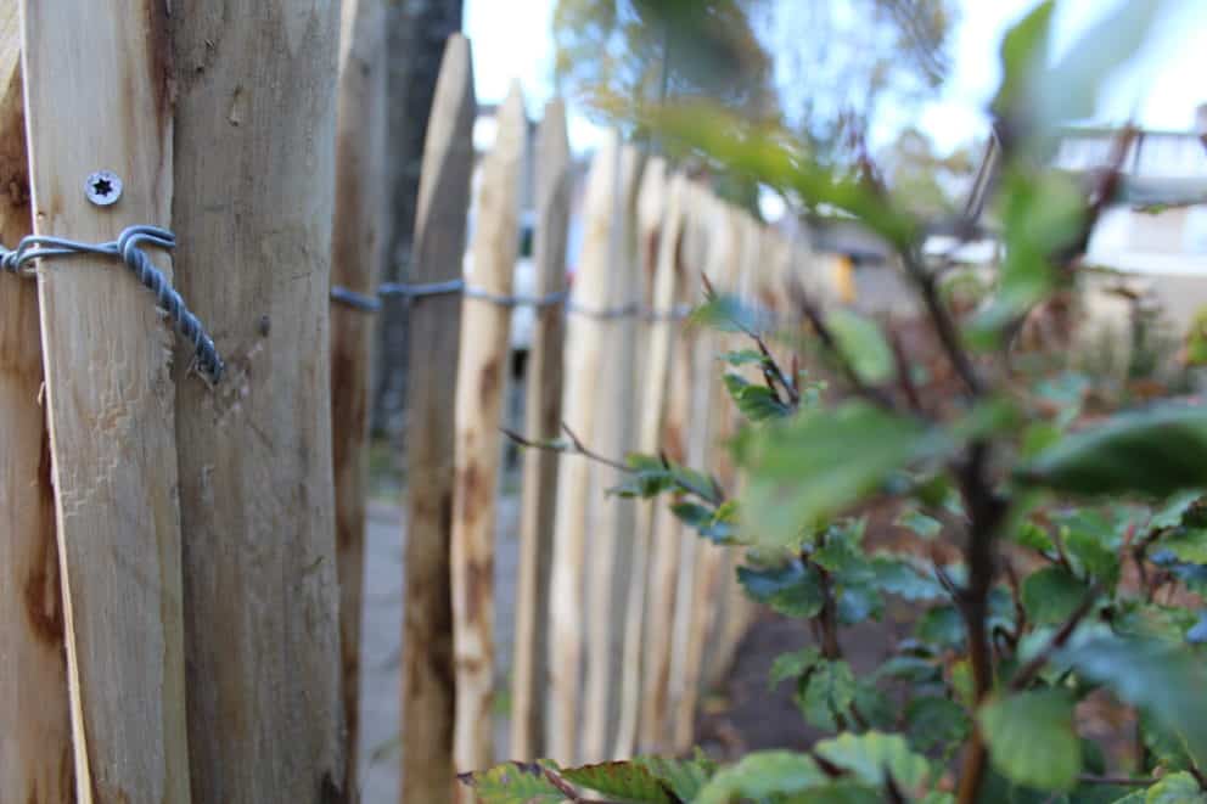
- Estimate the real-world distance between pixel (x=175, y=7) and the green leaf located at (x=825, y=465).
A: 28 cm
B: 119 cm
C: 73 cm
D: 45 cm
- D: 45 cm
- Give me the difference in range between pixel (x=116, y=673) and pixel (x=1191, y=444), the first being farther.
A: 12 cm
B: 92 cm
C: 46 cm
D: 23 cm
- D: 23 cm
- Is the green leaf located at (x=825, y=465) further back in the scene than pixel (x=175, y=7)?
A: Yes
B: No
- B: No
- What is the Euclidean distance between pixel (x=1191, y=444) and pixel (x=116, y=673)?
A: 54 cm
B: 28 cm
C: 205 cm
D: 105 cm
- A: 54 cm
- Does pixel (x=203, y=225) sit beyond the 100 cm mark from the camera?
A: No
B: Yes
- A: No
